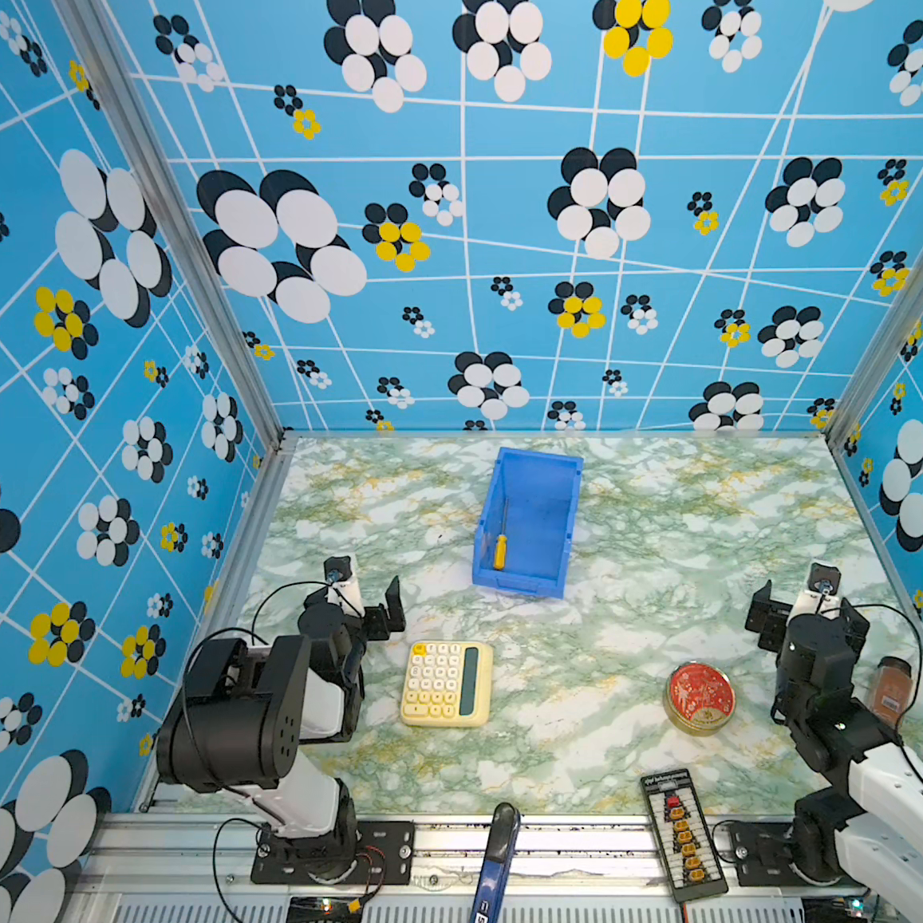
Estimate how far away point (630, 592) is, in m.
1.000
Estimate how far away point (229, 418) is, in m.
1.112
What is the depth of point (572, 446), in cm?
121.1
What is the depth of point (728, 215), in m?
0.924
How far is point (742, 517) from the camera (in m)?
1.090
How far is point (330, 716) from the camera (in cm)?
66.3
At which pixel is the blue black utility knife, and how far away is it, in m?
(507, 818), 0.732 m
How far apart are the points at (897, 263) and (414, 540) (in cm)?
94.4
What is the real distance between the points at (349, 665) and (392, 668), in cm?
14.8
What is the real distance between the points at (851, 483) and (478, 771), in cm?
92.7
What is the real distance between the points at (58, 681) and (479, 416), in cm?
81.0
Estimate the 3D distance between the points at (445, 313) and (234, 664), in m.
0.716
